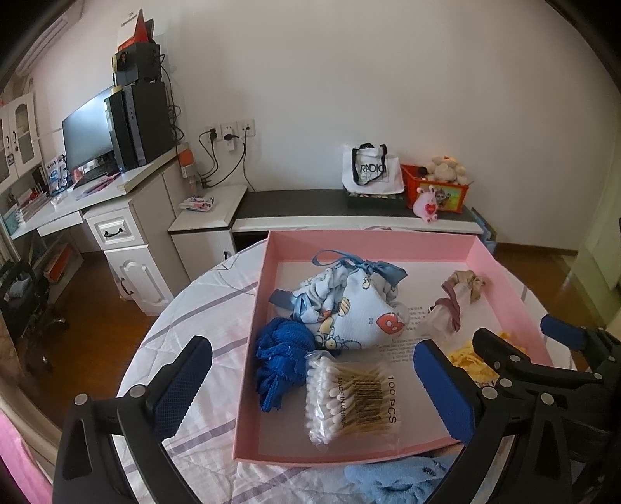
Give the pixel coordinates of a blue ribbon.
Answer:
(389, 273)

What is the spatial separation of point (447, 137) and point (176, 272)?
5.123 feet

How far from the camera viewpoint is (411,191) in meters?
1.070

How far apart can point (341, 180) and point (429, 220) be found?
0.495m

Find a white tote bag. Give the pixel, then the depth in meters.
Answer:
[371, 171], 1.061 meters

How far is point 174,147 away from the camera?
998 mm

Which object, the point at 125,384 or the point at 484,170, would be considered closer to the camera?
the point at 125,384

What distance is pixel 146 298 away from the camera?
1106 mm

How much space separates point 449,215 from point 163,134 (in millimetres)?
1494

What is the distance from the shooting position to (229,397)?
0.227 metres

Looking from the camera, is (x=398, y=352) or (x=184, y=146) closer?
(x=398, y=352)

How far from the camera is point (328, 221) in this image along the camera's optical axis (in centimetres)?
106.0

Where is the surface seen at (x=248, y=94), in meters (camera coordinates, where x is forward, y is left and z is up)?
(0.911, 0.289, 0.834)

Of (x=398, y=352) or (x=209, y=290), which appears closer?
(x=398, y=352)

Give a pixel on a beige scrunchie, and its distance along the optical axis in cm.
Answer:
[470,280], 29.4 cm

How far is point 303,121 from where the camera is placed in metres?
1.018

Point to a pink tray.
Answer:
(361, 242)

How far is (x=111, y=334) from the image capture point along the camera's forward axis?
1.160 meters

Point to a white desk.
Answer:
(97, 209)

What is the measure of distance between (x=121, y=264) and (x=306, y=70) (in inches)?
48.69

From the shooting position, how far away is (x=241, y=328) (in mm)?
291

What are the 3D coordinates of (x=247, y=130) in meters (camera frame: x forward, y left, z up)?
(1.042, 0.308, 0.699)

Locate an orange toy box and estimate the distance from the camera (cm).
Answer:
(435, 190), 103.0 cm
